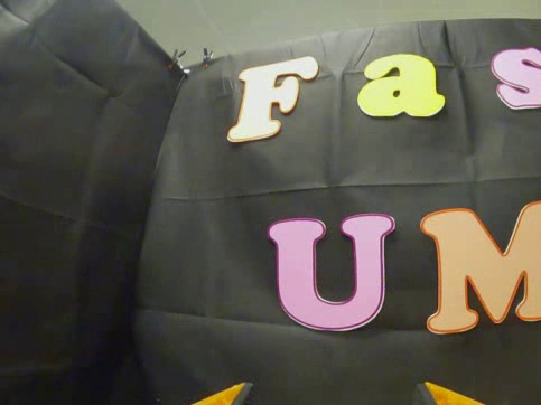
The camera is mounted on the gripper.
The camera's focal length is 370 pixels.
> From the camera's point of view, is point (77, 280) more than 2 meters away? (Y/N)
N
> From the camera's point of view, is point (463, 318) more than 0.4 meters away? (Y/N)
Y
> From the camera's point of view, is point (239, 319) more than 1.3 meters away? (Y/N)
N
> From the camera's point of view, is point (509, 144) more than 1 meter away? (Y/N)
N
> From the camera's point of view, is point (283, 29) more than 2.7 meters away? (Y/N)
N
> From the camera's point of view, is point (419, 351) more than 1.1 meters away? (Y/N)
N
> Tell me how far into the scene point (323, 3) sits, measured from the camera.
1.815 meters
